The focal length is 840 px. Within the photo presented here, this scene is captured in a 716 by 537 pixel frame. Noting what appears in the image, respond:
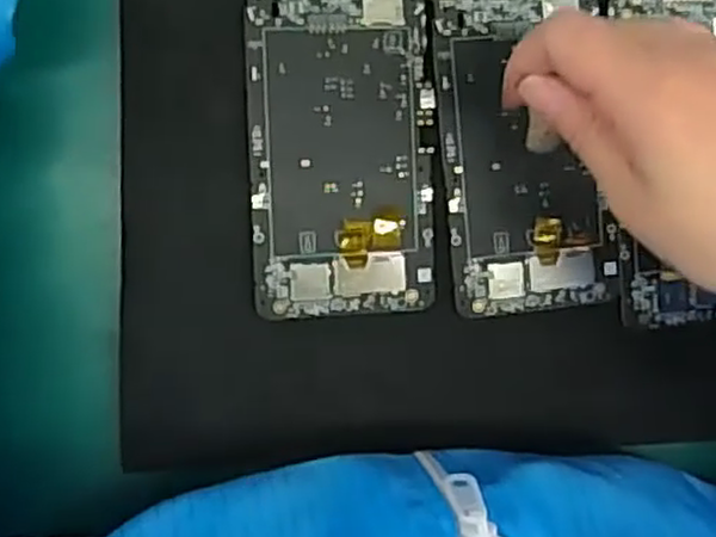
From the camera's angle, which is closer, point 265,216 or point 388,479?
point 388,479

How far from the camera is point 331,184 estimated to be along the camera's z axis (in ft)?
1.12

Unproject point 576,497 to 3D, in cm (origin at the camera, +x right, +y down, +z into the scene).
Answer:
(7.5, 7.6, 29.1)

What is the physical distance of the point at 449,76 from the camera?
34.1 centimetres

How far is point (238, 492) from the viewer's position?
11.56 inches

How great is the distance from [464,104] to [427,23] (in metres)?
0.04

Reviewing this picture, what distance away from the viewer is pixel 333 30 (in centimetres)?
33.3

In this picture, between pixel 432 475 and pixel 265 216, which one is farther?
pixel 265 216

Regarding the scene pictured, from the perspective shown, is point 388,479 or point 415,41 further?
point 415,41

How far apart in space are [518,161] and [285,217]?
0.10 meters

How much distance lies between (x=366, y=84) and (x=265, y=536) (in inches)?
6.79

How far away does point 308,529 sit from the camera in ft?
0.91

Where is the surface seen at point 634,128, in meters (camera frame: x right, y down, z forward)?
(0.085, -0.043, 0.250)

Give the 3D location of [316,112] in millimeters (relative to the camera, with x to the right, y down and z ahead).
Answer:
(-16, -64, 337)

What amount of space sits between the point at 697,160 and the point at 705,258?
0.03m

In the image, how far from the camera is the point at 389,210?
1.131ft

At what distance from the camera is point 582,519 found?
11.13 inches

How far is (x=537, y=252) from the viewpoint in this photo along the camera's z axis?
35.2 cm

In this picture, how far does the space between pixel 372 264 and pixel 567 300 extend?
0.281ft

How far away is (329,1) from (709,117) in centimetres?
16.0

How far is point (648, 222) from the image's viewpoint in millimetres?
259
